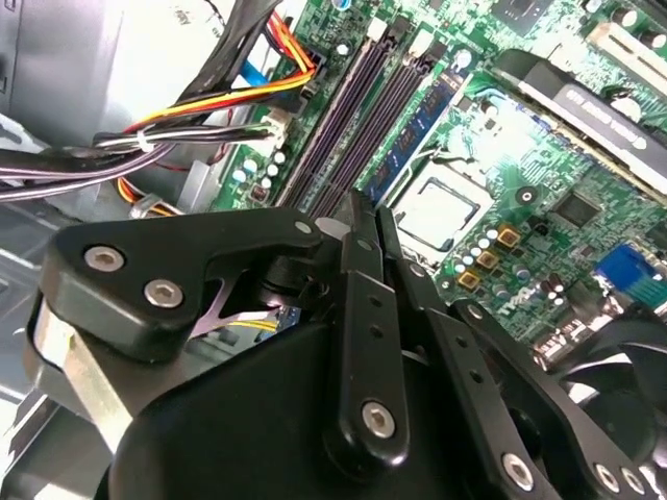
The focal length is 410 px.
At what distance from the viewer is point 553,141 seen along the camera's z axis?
21.9 cm

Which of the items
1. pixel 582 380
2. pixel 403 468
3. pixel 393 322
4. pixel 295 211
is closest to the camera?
pixel 403 468

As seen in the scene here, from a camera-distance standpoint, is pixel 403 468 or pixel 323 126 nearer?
pixel 403 468

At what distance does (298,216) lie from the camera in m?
0.123

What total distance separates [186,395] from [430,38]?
0.593 feet

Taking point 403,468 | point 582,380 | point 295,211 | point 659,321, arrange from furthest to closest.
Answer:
point 582,380 > point 659,321 > point 295,211 > point 403,468

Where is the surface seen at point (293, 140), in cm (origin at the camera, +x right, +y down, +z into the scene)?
(-2.2, -5.9, 23.0)

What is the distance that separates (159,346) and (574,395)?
233mm

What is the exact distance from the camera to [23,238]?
251mm

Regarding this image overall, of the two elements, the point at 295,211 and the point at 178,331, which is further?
the point at 295,211

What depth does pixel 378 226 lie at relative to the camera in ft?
0.505

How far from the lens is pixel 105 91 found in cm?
24.9

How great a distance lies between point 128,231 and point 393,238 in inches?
3.59

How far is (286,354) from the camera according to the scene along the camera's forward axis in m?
0.079

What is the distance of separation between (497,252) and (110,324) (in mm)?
234

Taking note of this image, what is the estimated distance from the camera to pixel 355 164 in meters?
0.232

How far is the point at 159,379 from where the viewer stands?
0.236 feet

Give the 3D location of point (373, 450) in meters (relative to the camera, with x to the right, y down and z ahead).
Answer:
(0.006, 0.030, 0.060)

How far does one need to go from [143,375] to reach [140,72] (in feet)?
0.741

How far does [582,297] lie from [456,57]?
16.4 centimetres

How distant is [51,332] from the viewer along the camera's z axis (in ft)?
0.250

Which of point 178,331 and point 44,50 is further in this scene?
point 44,50

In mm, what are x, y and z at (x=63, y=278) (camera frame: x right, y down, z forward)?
(-45, 5, 69)
